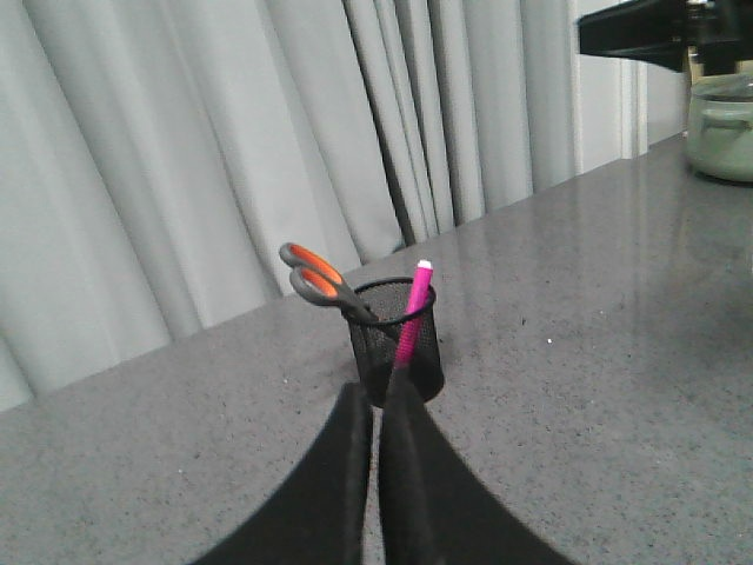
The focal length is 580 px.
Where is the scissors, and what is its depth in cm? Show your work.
Location: (318, 281)
Opposite edges: (282, 246), (353, 317)
Size in the image = sqrt((353 - 282)^2 + (317 - 246)^2) = 100 px
True size: about 9.1 cm
Depth = focal length * true size / size in the image = 580 * 9.1 / 100 = 52.8 cm
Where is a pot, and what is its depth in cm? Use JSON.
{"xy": [720, 117], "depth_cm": 87.4}
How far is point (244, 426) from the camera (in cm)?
55.3
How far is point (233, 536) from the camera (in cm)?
6.5
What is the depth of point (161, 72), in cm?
65.6
